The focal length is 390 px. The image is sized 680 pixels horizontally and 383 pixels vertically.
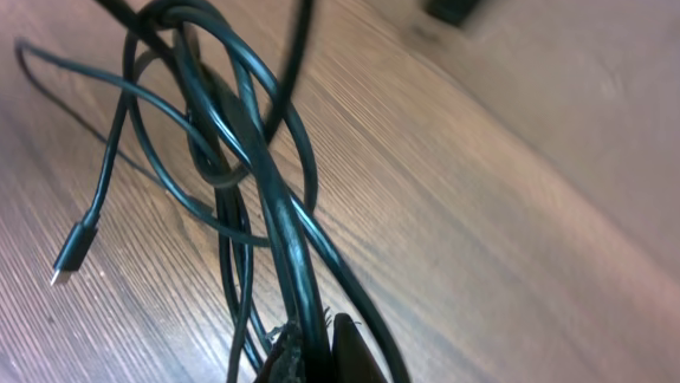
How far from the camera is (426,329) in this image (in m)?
0.349

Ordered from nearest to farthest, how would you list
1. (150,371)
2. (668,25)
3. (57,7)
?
(150,371) → (668,25) → (57,7)

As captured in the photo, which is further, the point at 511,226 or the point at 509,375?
the point at 511,226

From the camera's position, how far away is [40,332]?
0.285 metres

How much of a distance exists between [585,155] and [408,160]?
0.670ft

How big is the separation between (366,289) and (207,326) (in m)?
0.141

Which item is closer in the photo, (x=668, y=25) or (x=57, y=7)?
(x=668, y=25)

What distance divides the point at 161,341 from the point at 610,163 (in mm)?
482

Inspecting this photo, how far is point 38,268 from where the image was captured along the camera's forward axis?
30.4cm

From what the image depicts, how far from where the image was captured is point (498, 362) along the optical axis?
1.144 feet

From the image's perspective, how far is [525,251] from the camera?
410 millimetres

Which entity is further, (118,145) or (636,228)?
(636,228)

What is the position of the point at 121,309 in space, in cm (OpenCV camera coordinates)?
(-17.7, 9.5, 30.4)

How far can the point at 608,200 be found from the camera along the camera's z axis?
0.450 meters

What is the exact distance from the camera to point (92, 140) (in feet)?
1.200

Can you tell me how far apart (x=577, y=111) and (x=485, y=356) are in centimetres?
28.0

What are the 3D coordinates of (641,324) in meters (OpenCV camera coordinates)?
(0.309, 0.136, 0.398)

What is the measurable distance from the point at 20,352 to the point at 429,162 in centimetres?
40.5

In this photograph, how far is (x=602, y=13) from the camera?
1.189 ft

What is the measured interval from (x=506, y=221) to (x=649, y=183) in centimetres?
15.0

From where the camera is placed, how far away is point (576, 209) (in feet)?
1.482

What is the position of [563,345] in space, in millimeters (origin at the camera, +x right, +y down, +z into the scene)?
(213, 148, 369)

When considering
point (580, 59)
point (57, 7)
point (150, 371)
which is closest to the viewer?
point (150, 371)
